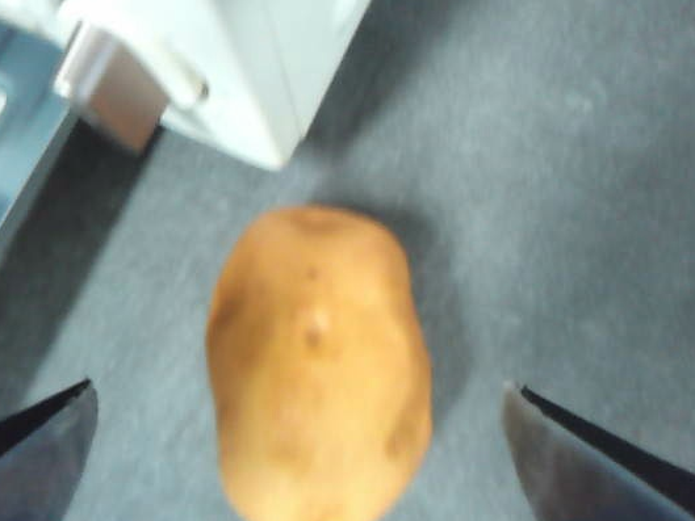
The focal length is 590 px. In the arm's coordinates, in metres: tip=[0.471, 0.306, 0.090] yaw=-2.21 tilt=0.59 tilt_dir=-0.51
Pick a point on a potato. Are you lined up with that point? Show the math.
Potato: pixel (319, 370)
Going straight down, the gripper lands at: (314, 396)
Offset right in the picture ≈ 0.002 m
Offset up in the picture ≈ 0.006 m
Picture right, in the arm's axes = (cos(yaw), sin(yaw)) = (cos(-2.21), sin(-2.21)) = (-0.597, -0.803)
Picture up, in the arm's axes = (-sin(yaw), cos(yaw)) = (0.803, -0.597)
Move = offset right · picture right + offset up · picture up = 0.002 · (-0.597, -0.803) + 0.006 · (0.803, -0.597) = (0.004, -0.005) m
New position = tip + move = (0.471, 0.306) + (0.004, -0.005) = (0.475, 0.301) m
Length of the move = √(0.004² + (-0.005)²) = 0.006 m
Lined up (within 0.02 m)? 0.006 < 0.02, so yes
